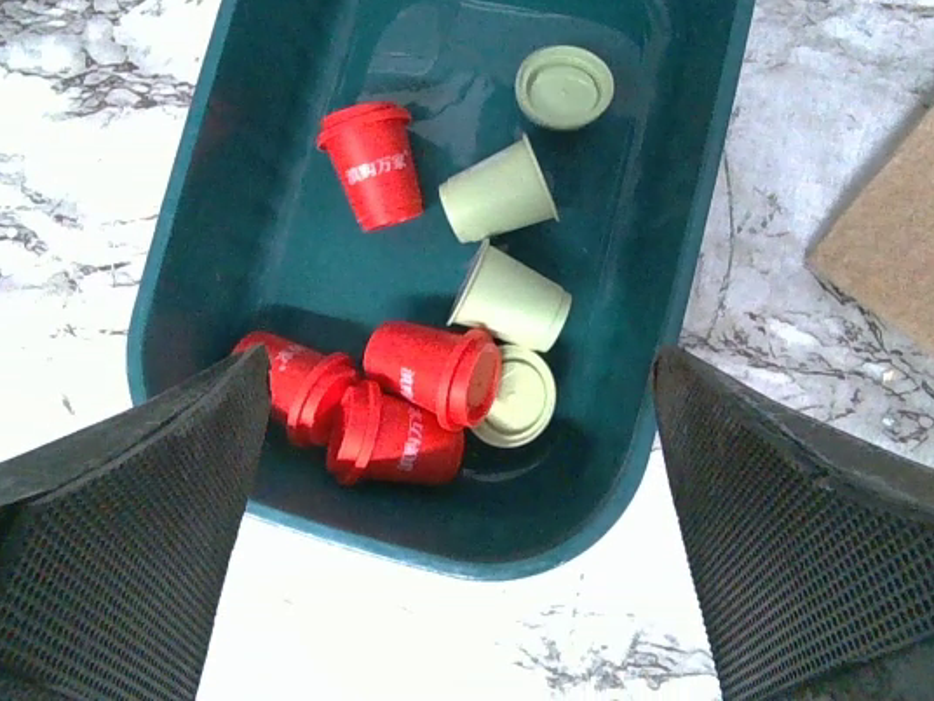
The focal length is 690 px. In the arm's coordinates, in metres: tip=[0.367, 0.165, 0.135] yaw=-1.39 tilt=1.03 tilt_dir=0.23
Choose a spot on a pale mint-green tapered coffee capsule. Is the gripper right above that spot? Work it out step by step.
Pale mint-green tapered coffee capsule: at (565, 86)
Spot straight below the gripper: (476, 376)
Gap right in the picture ≈ 0.034 m
Gap up in the picture ≈ 0.113 m
Picture right, in the arm's axes = (cos(yaw), sin(yaw)) = (cos(-1.39), sin(-1.39)) = (0.180, -0.984)
Picture up, in the arm's axes = (-sin(yaw), cos(yaw)) = (0.984, 0.180)
Move = gap right × picture right + gap up × picture up = 0.034 × (0.180, -0.984) + 0.113 × (0.984, 0.180) = (0.117, -0.013) m
Target = tip + move = (0.367, 0.165) + (0.117, -0.013) = (0.484, 0.152) m
Distance to move = √(0.117² + (-0.013)²) = 0.118 m
Lined up (within 0.02 m)? 0.118 ≥ 0.02, so no
